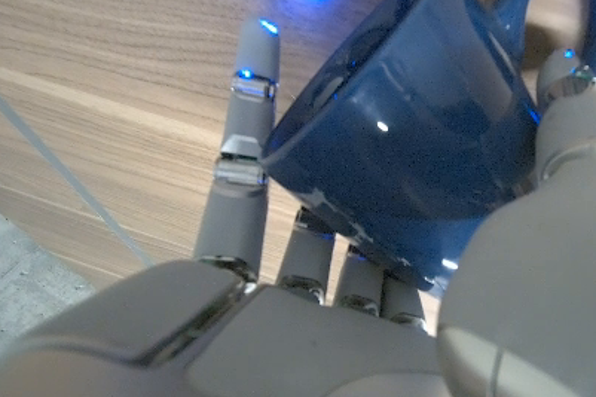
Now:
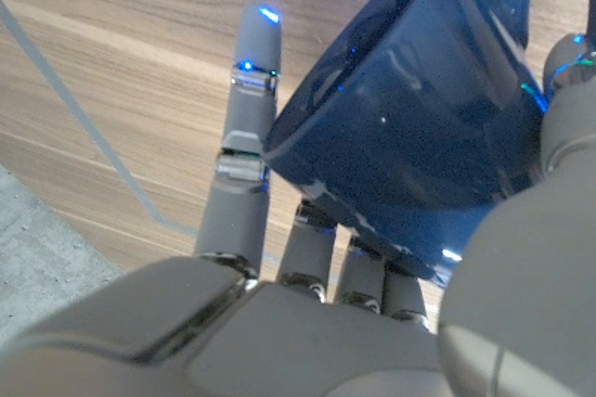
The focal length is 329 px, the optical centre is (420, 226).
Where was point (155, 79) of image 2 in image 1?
[128, 136]
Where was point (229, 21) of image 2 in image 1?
[195, 79]
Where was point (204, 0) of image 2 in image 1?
[166, 57]
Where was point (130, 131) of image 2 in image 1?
[111, 185]
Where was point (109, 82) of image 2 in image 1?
[83, 139]
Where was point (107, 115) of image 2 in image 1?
[87, 170]
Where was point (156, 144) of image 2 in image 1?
[139, 198]
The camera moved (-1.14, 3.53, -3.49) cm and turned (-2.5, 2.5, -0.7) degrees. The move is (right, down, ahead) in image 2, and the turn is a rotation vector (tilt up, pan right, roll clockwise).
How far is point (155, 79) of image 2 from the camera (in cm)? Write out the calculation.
In image 1: (128, 136)
Lens distortion: small, but non-square pixels can throw off triangulation
Depth by eye ≈ 26.5 cm
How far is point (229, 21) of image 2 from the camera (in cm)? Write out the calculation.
In image 1: (195, 79)
Lens distortion: small, but non-square pixels can throw off triangulation
Depth by eye ≈ 21.1 cm
